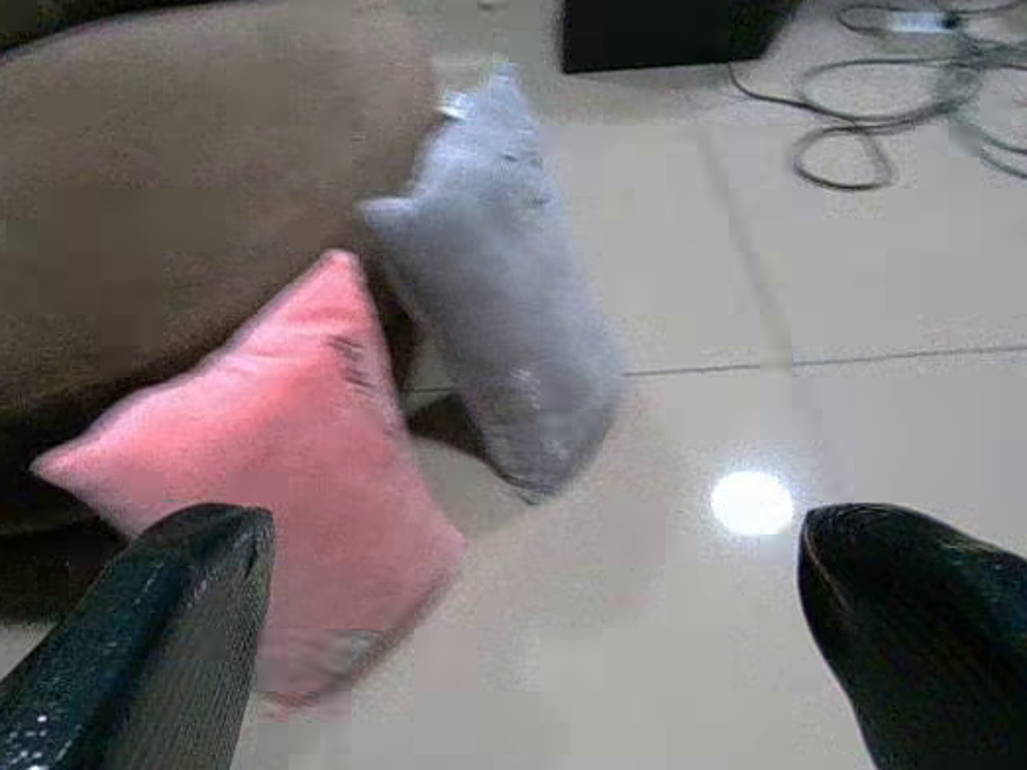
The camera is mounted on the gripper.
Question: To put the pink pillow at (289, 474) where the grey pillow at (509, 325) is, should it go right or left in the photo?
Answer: right

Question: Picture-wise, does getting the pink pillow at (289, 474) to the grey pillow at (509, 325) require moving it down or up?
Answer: up

